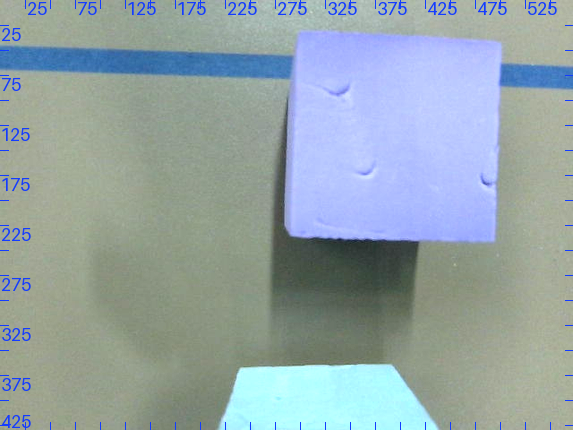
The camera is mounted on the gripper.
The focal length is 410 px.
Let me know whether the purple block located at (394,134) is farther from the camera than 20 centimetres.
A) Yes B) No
B

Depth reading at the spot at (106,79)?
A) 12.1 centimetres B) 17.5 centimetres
B

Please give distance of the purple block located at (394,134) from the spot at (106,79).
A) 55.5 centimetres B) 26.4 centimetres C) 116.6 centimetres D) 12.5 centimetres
D

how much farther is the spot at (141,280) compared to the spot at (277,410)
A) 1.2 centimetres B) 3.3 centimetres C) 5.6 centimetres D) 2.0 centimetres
C

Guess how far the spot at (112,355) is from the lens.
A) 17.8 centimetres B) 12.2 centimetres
A

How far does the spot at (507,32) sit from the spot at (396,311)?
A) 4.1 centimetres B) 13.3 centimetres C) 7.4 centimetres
B

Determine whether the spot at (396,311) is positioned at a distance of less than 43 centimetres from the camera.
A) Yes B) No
A

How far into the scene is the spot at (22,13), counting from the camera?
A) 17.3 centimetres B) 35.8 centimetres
A

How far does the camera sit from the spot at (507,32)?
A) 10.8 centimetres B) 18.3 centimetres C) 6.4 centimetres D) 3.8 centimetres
B

